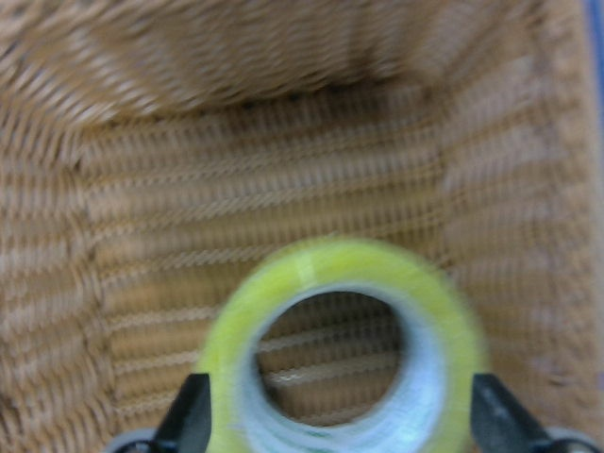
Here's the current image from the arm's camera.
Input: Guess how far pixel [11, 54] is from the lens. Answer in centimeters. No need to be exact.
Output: Looks like 16 centimeters.
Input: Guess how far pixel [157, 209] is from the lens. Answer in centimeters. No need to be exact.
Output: Looks like 21 centimeters.
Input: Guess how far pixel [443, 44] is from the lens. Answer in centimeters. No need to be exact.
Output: Looks like 19 centimeters.
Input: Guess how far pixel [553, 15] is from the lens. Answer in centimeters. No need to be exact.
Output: Looks like 16 centimeters.
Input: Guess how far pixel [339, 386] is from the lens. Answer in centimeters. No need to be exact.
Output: Looks like 22 centimeters.
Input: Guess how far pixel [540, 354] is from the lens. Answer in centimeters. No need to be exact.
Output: Looks like 18 centimeters.
